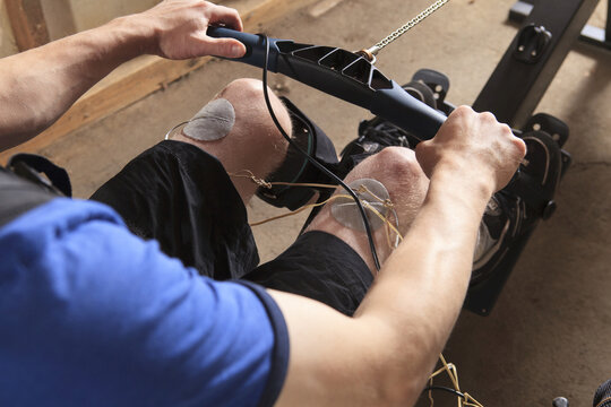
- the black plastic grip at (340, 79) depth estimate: 1.5 m
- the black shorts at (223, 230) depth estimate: 1.5 m
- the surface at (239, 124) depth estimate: 1.6 m
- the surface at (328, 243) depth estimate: 1.4 m
